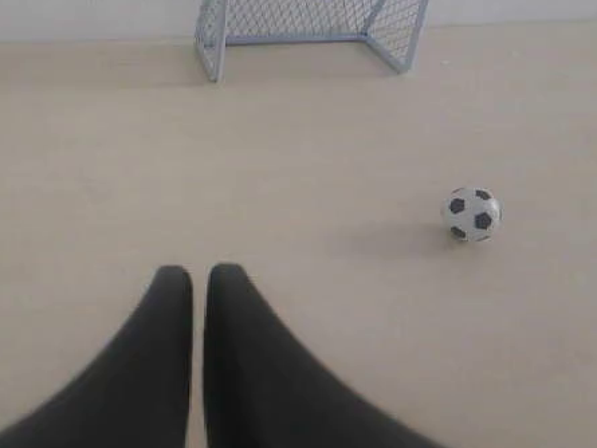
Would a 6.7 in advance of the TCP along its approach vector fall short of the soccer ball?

Yes.

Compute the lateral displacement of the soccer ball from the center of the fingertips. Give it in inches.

6.7 in to the right.

